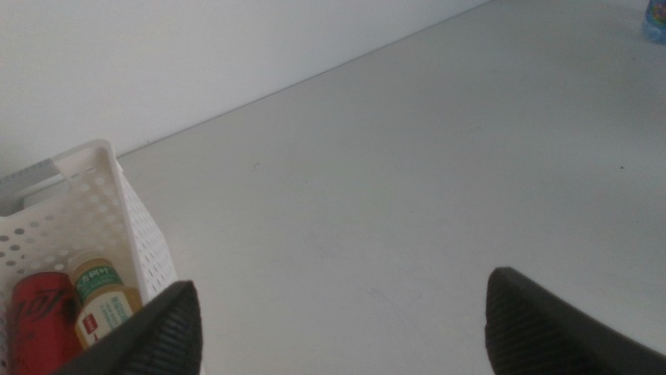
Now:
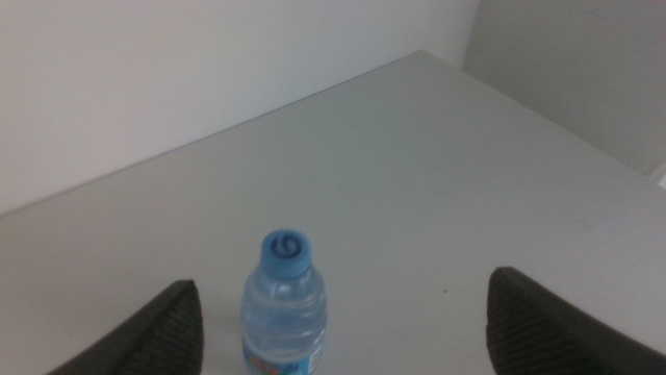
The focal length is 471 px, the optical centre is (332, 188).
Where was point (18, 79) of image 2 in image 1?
out of view
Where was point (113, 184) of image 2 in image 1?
[316, 76]
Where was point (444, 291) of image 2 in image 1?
[611, 156]
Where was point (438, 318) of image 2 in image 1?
[602, 178]
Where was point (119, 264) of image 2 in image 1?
[323, 132]
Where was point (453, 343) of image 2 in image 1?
[615, 198]
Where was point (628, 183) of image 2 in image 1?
out of view
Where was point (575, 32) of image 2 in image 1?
out of view
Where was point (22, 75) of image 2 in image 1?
out of view
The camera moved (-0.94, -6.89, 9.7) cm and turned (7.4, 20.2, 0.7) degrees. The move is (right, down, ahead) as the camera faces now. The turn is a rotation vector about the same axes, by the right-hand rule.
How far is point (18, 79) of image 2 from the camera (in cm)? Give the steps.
In image 1: out of view, so can't triangulate
Estimated depth ~ 42.2 cm
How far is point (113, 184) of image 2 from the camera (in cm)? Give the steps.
In image 1: (316, 76)
Lens distortion: small
Without the rotation = (316, 76) rotated by (-7.4, -20.2, -0.7) degrees = (141, 134)
Parallax in y = 134 - 184 = -50 px
Pixels from centre = 134 - 188 = -54 px
Depth = (focal length * move down - pixels from centre * move ahead) / parallax = (471 * (-6.89) - (-54) * 9.7) / (-50) = (-3245.19 - (-523.8)) / (-50) = -2721.39 / (-50) = 54.4 cm
